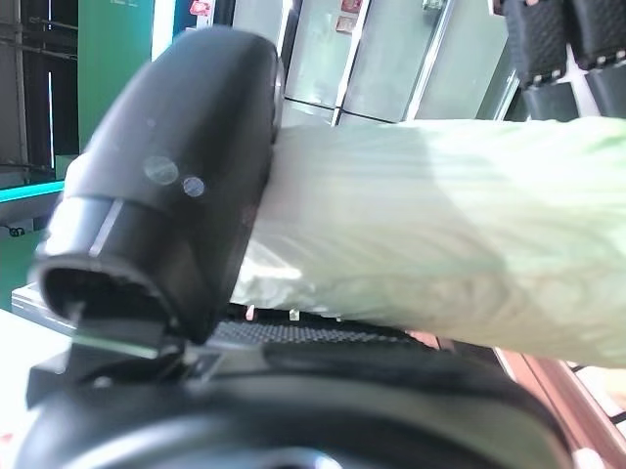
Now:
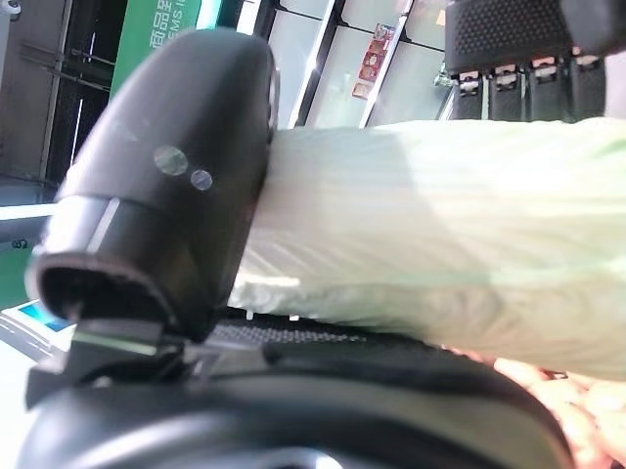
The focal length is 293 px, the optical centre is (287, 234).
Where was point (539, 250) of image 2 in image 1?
moved
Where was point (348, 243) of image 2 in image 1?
moved
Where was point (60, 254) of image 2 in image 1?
on the gripper
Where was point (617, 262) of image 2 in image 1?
moved
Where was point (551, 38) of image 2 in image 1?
out of view
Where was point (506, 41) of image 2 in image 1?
out of view
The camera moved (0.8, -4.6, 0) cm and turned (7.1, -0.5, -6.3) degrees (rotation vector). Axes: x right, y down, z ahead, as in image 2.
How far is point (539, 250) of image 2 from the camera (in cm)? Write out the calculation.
In image 1: it moved, so can't triangulate
Depth ≈ 7.8 cm
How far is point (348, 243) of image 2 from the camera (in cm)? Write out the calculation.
In image 1: it moved, so can't triangulate
Depth ≈ 7.9 cm
